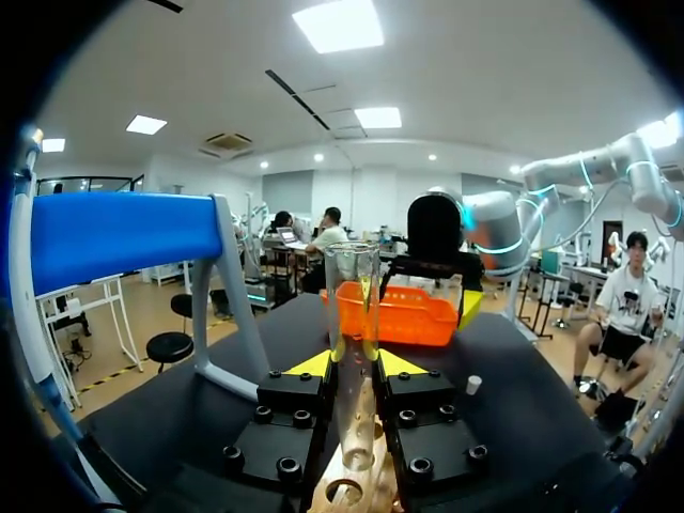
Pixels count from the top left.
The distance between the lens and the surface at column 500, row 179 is 440.3 centimeters.
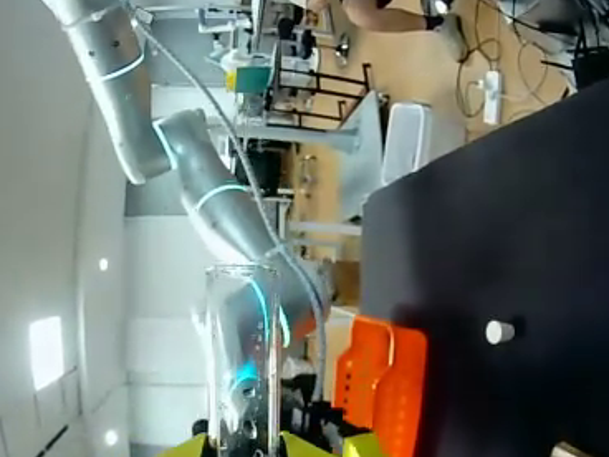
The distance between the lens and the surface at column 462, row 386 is 36.3 centimeters.
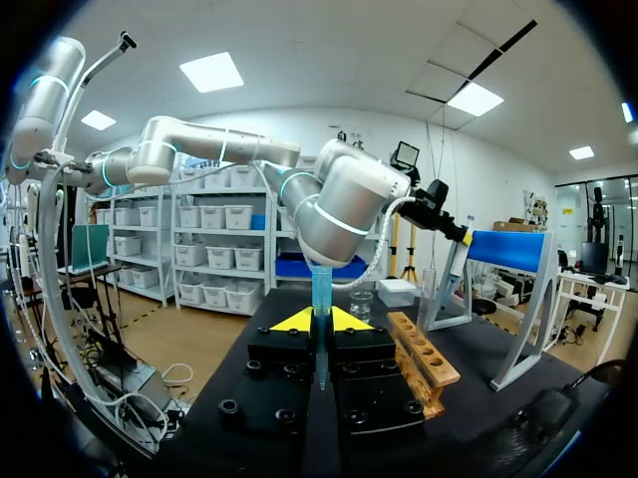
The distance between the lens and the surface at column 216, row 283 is 219.4 centimeters.
